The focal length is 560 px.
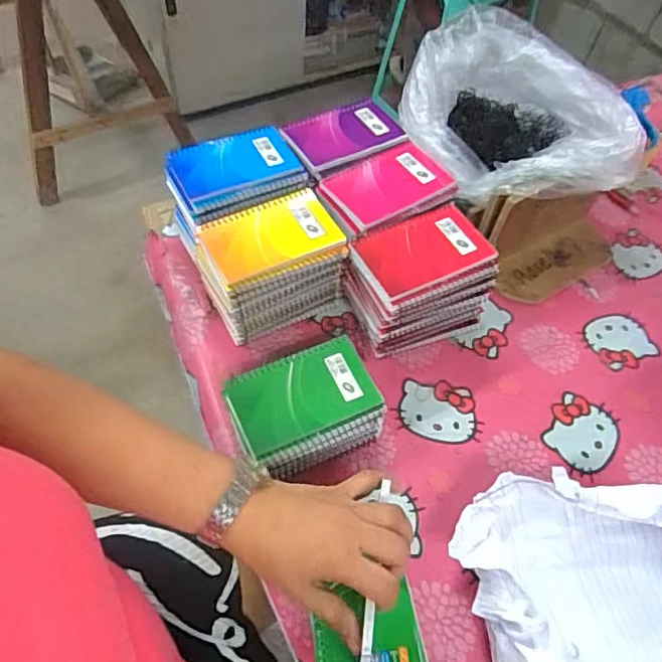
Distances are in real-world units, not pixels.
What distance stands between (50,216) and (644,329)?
5.163ft

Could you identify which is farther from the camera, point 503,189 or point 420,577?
point 503,189

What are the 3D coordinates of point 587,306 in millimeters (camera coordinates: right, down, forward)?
(317, -30, 692)

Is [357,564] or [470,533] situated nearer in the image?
[357,564]

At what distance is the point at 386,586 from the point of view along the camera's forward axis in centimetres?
37.1

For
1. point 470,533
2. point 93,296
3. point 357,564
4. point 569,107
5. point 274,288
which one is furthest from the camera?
point 93,296

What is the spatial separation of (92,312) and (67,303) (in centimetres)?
7.1

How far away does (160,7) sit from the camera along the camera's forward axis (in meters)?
1.62

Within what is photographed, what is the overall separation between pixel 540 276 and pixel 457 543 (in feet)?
1.22

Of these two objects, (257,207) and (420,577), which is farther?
(257,207)

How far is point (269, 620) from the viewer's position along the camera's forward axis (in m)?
0.64

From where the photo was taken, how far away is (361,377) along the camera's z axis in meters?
0.55

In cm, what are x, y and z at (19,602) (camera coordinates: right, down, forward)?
(-13.1, 11.4, 23.5)

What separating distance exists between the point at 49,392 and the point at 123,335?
1.18 m

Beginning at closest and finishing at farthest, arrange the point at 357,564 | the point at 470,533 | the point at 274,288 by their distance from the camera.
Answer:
the point at 357,564, the point at 470,533, the point at 274,288

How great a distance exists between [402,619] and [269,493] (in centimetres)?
15.6

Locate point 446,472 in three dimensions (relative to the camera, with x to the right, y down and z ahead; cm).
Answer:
(11.6, 14.3, 56.6)

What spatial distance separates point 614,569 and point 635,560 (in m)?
0.03

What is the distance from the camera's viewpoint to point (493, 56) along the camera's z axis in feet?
2.47

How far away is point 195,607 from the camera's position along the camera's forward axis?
523 millimetres

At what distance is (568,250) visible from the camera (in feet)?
2.38

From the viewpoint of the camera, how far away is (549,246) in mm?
721

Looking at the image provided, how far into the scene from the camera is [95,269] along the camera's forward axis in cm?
155.5
